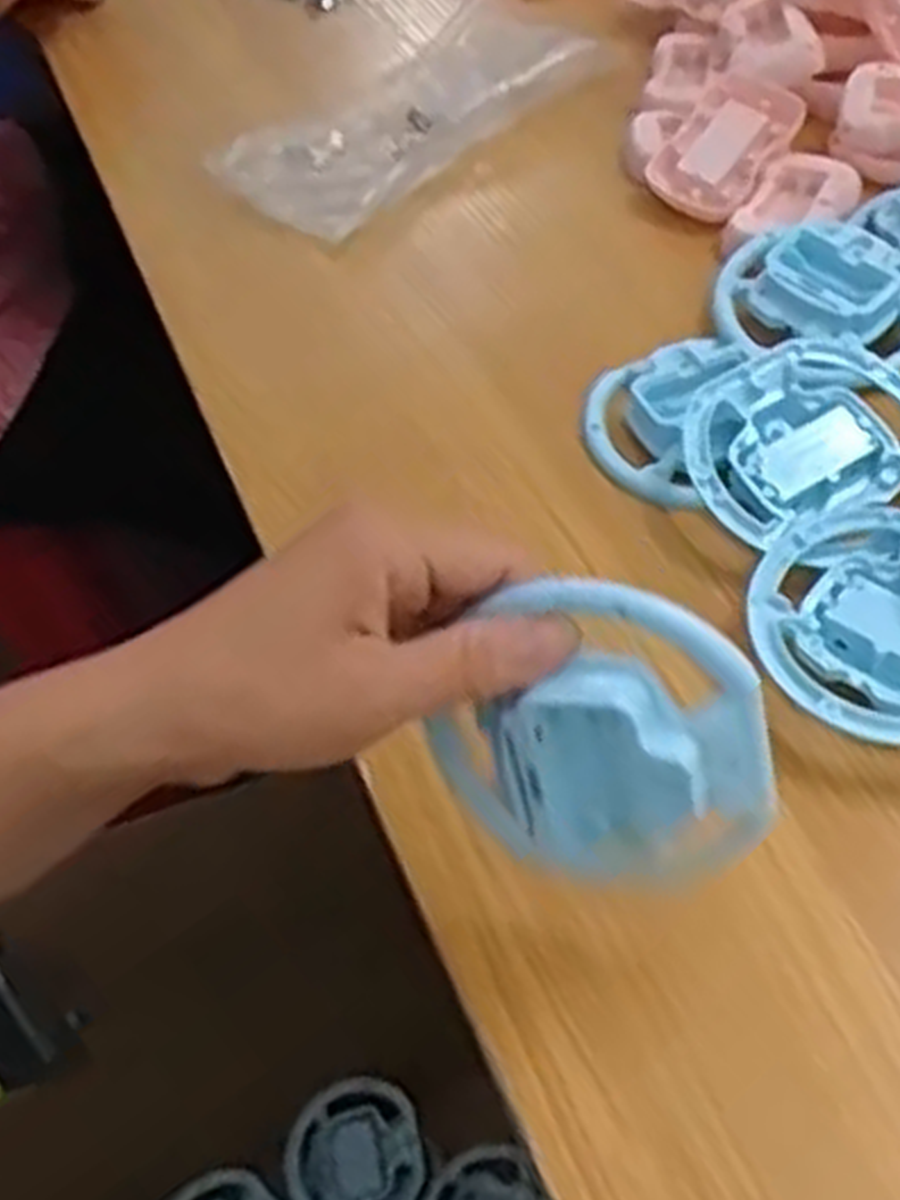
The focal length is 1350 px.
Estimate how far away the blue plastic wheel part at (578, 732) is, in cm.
37.0
